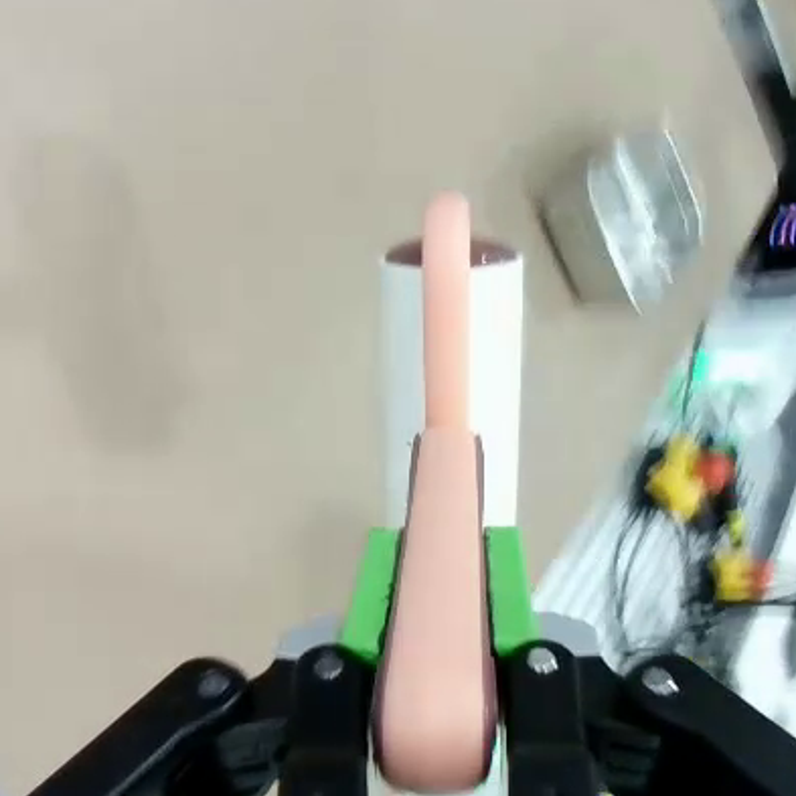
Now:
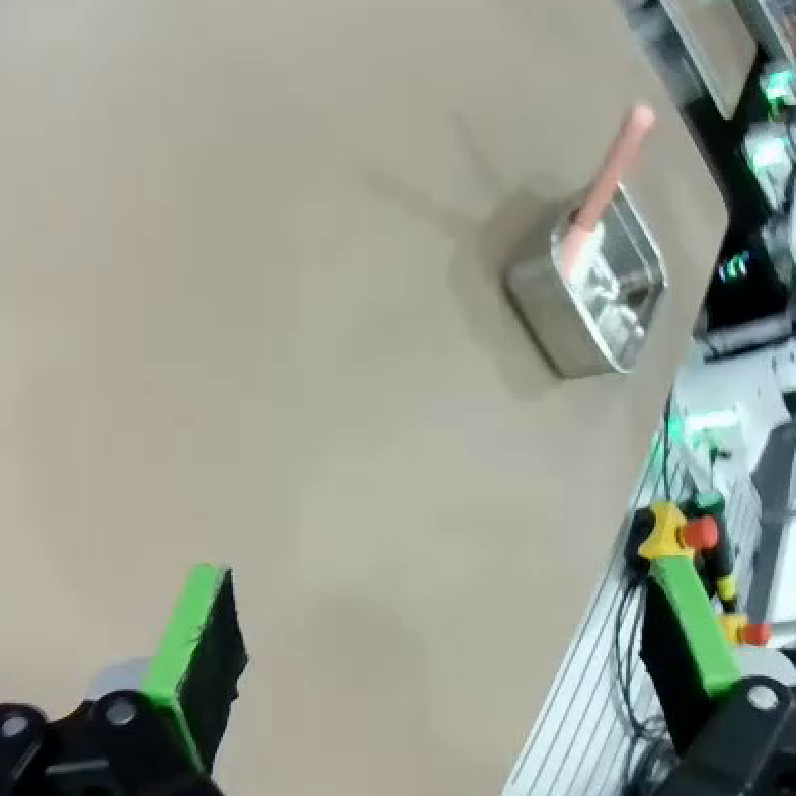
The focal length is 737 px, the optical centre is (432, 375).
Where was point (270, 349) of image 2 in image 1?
[306, 259]
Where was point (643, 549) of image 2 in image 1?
[654, 475]
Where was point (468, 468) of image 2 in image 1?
hidden
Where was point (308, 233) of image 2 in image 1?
[353, 152]
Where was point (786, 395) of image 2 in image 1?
out of view
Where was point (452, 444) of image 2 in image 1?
hidden
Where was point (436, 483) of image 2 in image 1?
hidden
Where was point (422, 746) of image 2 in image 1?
hidden
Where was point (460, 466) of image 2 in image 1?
hidden
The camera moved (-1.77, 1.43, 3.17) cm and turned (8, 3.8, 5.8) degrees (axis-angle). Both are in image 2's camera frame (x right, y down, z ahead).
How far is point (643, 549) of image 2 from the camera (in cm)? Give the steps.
Match in image 1: (654, 475)
Lens distortion: too large to triangulate
Depth by eye ≈ 85.5 cm
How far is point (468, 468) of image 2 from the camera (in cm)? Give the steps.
Match in image 1: hidden, so can't triangulate
Depth by eye ≈ 47.8 cm
